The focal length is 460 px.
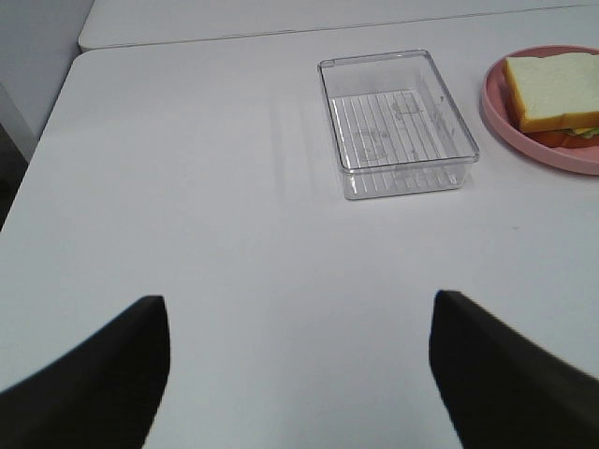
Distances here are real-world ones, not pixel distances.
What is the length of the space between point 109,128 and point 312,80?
26.2cm

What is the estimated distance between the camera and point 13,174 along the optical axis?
1.940ft

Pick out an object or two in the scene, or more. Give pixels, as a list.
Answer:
- clear plastic tray (396, 123)

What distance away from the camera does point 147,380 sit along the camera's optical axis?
104 mm

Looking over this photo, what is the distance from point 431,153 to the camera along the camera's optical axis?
512 mm

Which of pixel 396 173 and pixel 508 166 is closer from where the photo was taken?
pixel 396 173

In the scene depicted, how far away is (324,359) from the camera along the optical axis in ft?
1.198

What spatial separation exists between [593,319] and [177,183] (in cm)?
40.6

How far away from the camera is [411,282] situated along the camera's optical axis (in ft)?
1.336

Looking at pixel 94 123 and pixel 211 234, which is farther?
pixel 94 123

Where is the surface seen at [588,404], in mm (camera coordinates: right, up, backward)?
(44, -30, -70)

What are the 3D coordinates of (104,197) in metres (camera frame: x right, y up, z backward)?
(-0.204, 0.007, -0.490)

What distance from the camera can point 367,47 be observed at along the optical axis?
2.165 feet

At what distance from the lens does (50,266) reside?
0.436 m

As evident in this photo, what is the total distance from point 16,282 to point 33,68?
0.283 meters

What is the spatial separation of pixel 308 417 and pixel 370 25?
56.3 cm

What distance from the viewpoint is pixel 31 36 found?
56.8cm

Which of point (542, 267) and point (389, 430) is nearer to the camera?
point (389, 430)
